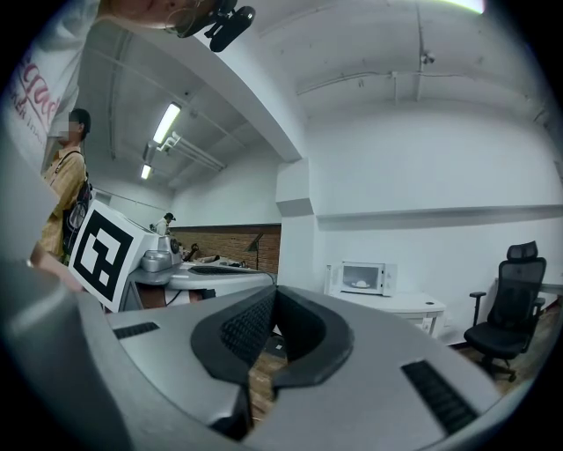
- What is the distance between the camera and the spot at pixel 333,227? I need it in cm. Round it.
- 145 centimeters
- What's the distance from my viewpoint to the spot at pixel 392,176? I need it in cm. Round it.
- 107 centimeters
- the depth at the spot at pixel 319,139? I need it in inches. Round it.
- 64 inches
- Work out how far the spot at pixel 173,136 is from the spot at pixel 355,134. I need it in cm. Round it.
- 298 centimeters
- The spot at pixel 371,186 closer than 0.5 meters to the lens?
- no
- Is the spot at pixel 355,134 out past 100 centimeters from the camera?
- yes
